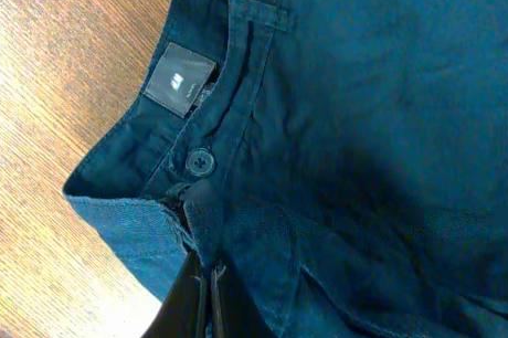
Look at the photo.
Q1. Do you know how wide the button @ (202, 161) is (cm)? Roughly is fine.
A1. roughly 2cm

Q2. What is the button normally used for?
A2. It is used to fasten the garment closed.

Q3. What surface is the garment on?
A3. It is on a light brown wood-grain surface.

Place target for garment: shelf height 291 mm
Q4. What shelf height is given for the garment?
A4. 291 mm

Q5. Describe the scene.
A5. A dark teal garment lies bunched up on a wood-grain surface, with a button and a dark label visible near its waistband. Dark gripper fingers reach in from the bottom edge and touch the fabric.

